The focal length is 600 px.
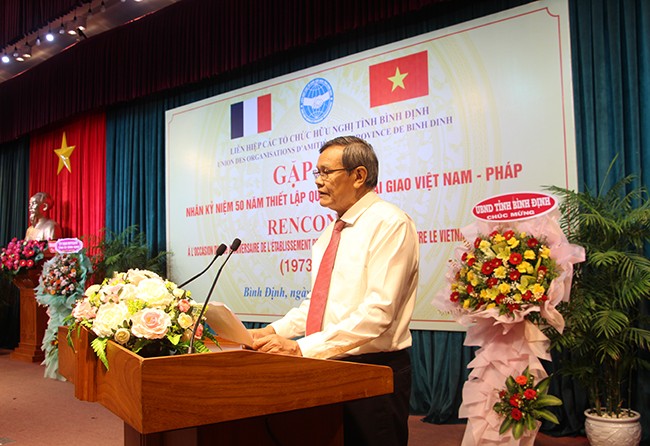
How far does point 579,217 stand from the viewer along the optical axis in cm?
316

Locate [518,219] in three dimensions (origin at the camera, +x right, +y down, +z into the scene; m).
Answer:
(0.93, -0.02, 2.89)

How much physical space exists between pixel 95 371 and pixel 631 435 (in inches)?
101

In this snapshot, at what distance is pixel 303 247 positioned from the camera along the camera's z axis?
16.1 feet

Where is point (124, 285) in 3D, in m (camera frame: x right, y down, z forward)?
(-0.51, 0.16, 1.53)

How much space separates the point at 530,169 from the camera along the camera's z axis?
3697 mm

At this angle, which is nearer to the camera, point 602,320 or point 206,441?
point 206,441

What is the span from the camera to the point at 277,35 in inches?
201

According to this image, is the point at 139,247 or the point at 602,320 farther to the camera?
the point at 139,247

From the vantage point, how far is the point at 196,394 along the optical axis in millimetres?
1155

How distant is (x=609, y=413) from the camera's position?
3010 mm

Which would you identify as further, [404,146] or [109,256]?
[109,256]

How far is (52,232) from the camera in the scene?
7.36m

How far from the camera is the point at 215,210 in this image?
5.68m

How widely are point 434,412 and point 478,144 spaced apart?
1.84 meters

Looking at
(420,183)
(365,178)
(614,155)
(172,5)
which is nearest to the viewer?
(365,178)

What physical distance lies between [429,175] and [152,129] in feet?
11.9

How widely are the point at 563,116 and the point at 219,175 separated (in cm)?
320

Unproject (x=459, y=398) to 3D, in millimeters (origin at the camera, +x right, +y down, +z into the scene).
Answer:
(913, 1191, 4082)

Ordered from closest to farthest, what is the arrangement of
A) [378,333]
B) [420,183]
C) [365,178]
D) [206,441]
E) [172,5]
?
[206,441]
[378,333]
[365,178]
[420,183]
[172,5]

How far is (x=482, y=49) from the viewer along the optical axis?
3979mm

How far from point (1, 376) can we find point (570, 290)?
5.66m

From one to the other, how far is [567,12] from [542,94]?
0.50 meters
